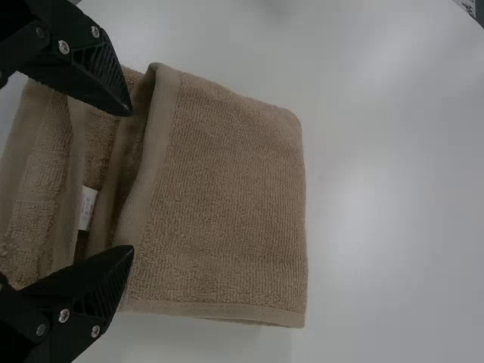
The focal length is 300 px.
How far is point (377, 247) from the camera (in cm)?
32.0
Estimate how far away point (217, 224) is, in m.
0.209
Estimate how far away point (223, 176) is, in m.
0.221
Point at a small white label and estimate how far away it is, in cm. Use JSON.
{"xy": [88, 206], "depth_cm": 19.7}
